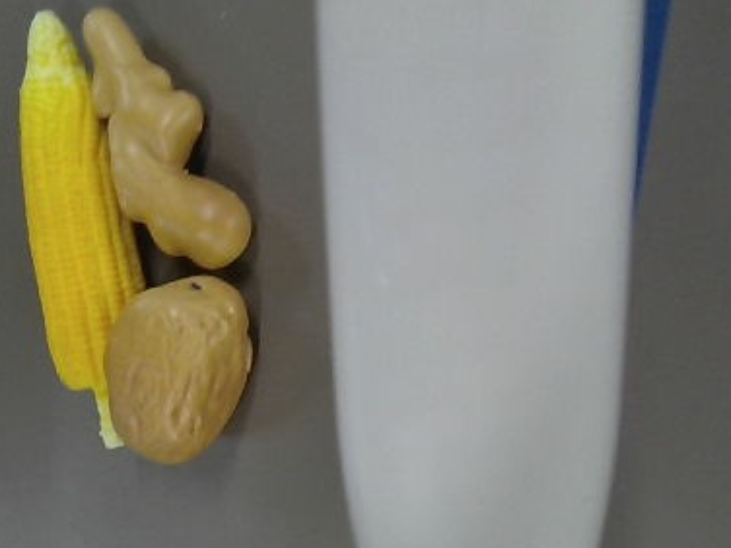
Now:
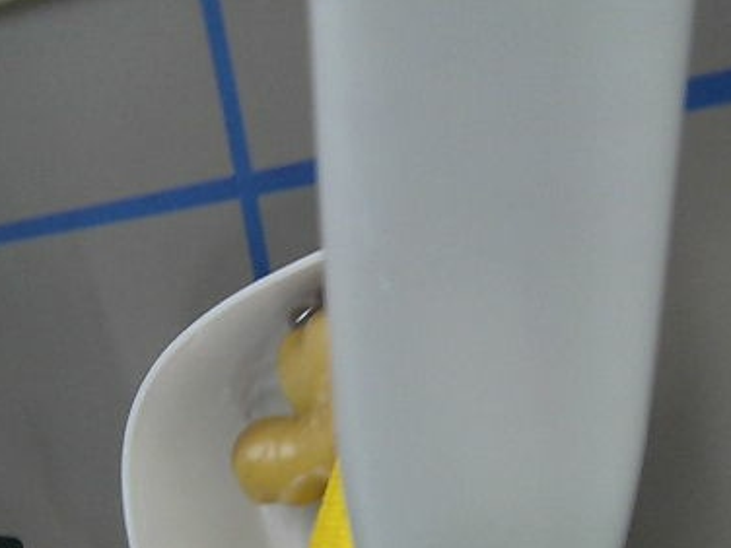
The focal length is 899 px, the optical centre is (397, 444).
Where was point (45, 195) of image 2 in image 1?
out of view
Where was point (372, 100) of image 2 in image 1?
out of view
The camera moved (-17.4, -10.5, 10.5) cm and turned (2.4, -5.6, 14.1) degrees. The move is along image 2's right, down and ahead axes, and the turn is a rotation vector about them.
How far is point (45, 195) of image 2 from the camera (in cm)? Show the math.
Match in image 1: out of view, so can't triangulate
Estimated depth: about 46.3 cm
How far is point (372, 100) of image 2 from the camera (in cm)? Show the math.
Match in image 1: out of view, so can't triangulate
Estimated depth: about 10.1 cm
